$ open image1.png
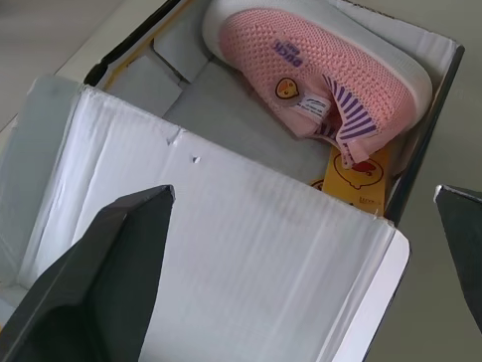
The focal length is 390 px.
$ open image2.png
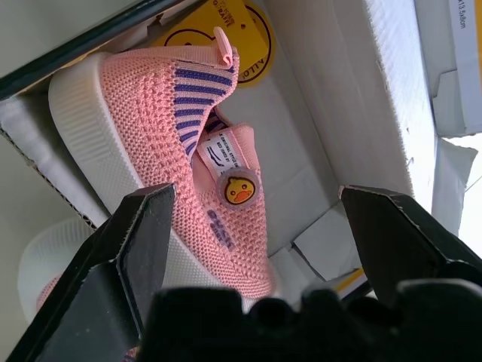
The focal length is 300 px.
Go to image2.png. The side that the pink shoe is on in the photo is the left.
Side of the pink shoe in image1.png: right.
